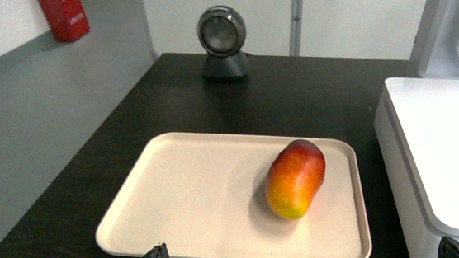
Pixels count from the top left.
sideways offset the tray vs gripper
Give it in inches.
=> 3.9 in to the left.
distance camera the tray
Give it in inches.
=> Around 16.1 in.
